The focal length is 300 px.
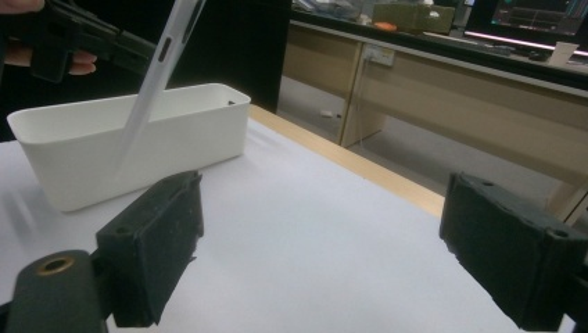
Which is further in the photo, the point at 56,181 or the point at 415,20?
the point at 415,20

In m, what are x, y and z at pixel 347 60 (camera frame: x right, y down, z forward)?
(0.330, -0.649, 1.843)

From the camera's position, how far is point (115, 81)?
0.93 metres

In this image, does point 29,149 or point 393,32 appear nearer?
point 29,149

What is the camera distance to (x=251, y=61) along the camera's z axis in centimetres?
138.6

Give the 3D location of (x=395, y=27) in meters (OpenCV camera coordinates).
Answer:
(0.567, -0.771, 1.661)

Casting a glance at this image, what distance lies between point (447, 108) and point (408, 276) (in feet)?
4.95

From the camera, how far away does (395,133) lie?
2459 mm

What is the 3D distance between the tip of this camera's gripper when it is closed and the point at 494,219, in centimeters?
5.6

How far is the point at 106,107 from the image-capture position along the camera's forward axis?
39.8cm

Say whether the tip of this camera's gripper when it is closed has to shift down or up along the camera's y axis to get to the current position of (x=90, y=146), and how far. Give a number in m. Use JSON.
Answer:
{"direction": "up", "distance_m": 0.028}

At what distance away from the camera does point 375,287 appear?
0.30m

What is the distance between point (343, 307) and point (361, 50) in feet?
5.67

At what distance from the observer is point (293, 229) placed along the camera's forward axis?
363 millimetres

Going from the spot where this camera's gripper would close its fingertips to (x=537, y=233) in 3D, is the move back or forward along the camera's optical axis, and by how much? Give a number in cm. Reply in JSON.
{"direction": "back", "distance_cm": 4.9}

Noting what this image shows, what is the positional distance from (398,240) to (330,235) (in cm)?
8.5

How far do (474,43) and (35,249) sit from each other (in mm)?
1970

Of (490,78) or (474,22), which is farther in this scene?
(474,22)

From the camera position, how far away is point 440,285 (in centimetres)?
31.7

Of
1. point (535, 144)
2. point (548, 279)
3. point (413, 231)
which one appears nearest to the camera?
point (548, 279)

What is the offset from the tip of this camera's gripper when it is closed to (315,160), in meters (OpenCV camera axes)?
(0.028, -0.017, 0.400)

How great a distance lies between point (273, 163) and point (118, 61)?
0.29 meters

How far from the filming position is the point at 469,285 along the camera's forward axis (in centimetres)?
32.1

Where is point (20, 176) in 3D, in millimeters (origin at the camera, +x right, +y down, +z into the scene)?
(-347, 13, 380)

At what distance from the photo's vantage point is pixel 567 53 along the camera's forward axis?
1.28 meters

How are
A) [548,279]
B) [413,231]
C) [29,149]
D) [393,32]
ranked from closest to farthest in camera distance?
[548,279], [29,149], [413,231], [393,32]

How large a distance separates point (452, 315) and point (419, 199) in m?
0.23
